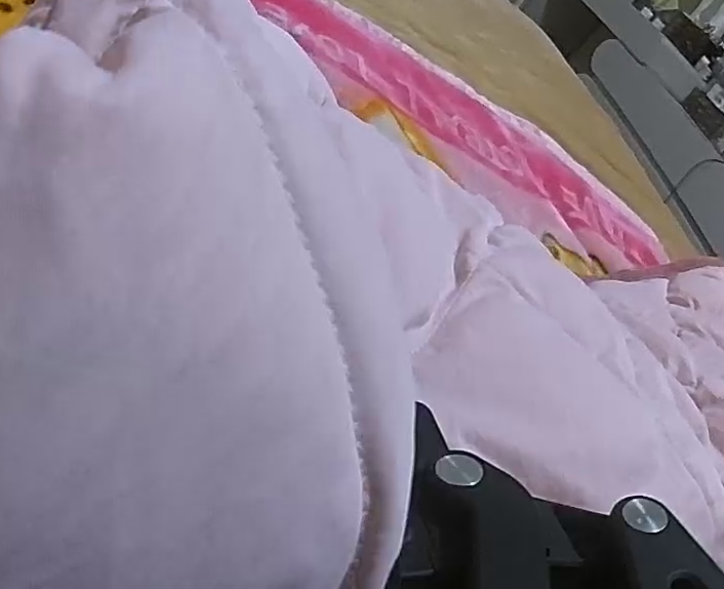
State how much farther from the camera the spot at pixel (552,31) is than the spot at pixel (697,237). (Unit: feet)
3.5 feet

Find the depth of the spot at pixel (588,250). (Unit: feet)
2.3 feet

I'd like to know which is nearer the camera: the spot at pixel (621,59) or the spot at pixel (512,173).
the spot at pixel (512,173)

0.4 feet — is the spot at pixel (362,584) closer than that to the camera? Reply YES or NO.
YES

